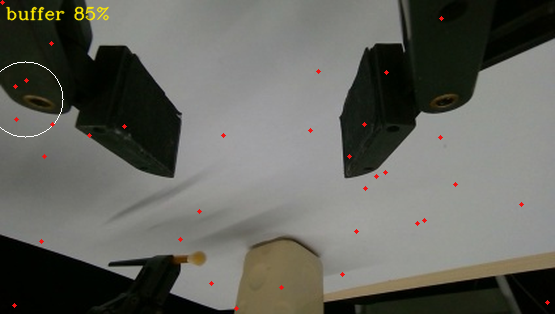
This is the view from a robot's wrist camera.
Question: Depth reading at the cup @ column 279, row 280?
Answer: 30.2 cm

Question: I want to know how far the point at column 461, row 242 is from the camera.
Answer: 31.7 cm

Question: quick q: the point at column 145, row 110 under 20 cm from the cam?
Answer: Yes

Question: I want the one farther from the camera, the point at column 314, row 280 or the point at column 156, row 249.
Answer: The point at column 156, row 249

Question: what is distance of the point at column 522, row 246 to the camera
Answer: 31.1 cm

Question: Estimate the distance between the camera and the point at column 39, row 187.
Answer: 31.9 cm

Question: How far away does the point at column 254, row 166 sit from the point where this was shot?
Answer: 25.6 cm

